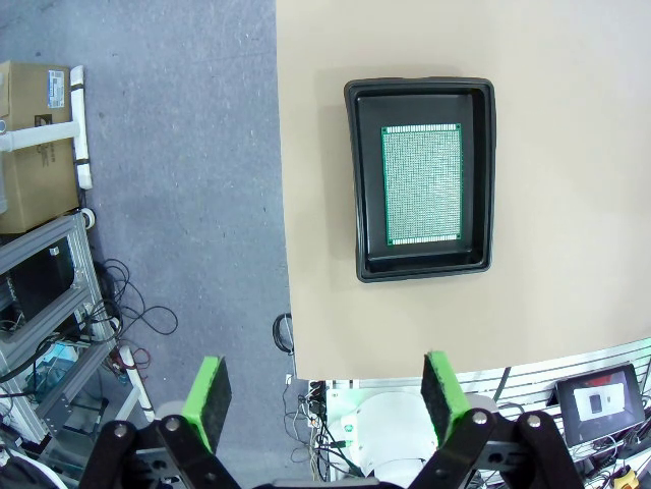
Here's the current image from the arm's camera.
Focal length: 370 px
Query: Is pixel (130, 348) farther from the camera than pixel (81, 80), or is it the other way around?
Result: pixel (130, 348)
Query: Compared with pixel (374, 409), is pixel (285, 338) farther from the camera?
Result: yes
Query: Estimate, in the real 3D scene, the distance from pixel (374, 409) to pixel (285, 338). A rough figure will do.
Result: 0.9 m
